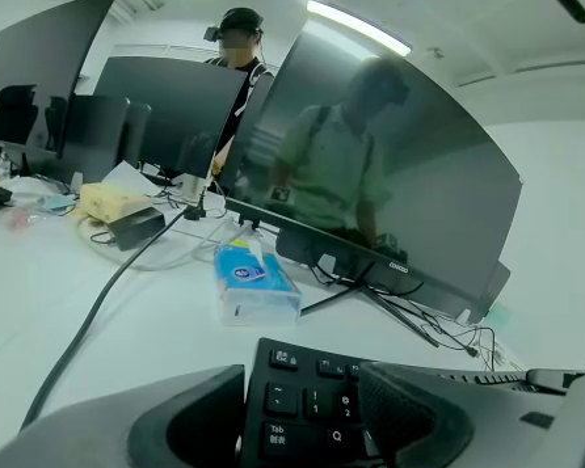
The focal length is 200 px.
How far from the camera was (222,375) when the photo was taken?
0.07 m

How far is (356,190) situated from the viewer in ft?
0.94

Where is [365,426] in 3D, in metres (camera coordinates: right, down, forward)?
(0.035, 0.091, 0.064)

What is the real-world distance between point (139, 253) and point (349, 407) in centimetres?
27.3

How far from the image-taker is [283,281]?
0.775ft

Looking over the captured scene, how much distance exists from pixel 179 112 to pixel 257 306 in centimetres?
64.0

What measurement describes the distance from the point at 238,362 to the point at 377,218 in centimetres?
27.4

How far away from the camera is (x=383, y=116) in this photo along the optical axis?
0.27m

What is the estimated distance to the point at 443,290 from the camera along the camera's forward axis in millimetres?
339

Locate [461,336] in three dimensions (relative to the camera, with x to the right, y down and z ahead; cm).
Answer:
(48.0, 27.2, 40.3)

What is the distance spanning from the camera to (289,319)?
235 mm

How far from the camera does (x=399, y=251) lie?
1.018ft

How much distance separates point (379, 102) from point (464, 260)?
1.141 ft

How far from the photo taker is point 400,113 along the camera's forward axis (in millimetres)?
276

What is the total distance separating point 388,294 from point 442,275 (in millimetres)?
158

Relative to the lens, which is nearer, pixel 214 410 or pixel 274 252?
pixel 214 410

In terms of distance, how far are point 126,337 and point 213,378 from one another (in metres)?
0.14

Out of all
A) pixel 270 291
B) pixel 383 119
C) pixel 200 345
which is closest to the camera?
pixel 200 345

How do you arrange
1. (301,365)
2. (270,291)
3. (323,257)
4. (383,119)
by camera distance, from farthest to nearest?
(323,257) → (383,119) → (270,291) → (301,365)

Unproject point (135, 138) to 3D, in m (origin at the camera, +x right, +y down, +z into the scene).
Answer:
(-0.367, -0.239, 0.391)

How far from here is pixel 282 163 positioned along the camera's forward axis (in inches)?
10.66

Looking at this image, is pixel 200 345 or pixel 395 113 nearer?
pixel 200 345

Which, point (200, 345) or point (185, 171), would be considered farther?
point (185, 171)
